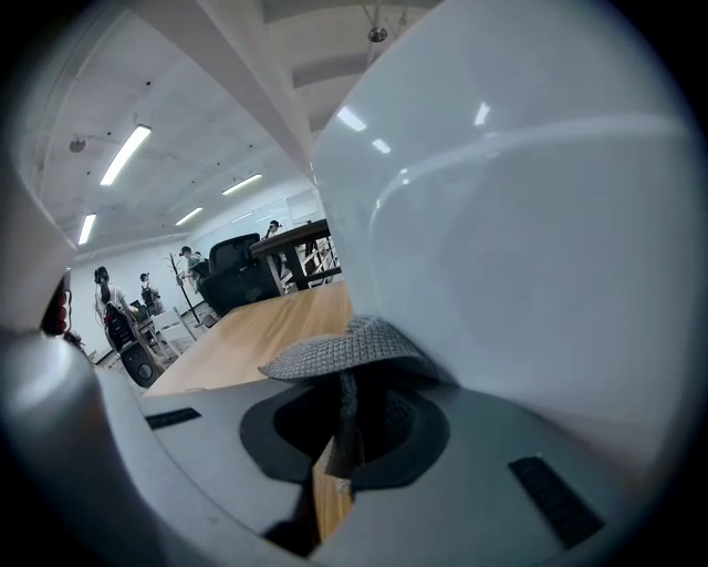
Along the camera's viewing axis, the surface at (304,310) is 0.52 metres out.
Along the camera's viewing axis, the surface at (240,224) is 4.89 metres out.
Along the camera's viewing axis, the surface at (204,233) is 4.82 metres out.
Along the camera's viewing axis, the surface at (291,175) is 4.37 metres out.
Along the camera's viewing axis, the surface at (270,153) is 3.65 metres out.
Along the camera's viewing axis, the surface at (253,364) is 0.31 metres out.
